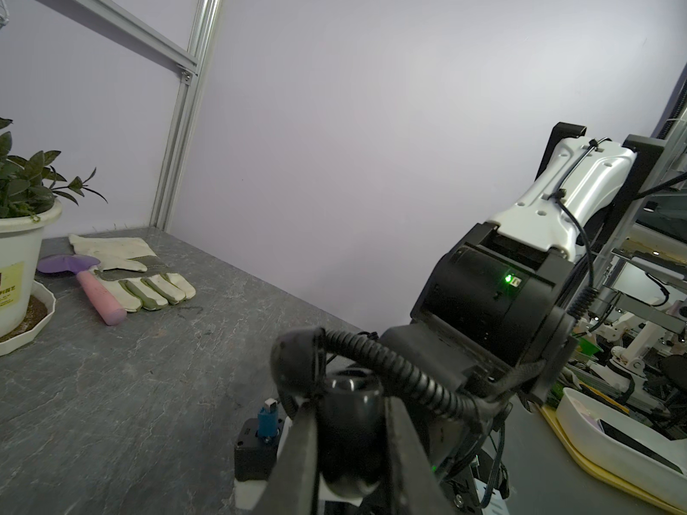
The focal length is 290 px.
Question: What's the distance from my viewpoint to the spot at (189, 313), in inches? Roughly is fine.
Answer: 19 in.

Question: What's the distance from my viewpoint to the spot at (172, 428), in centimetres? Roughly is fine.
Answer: Looks like 31 cm.

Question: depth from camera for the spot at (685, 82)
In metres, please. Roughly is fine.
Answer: Approximately 0.56 m.

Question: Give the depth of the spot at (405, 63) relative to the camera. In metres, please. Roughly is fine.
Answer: Depth: 0.65 m.

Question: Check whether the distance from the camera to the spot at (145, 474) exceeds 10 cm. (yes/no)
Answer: yes

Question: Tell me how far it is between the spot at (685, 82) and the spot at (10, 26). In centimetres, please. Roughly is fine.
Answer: Around 116 cm.

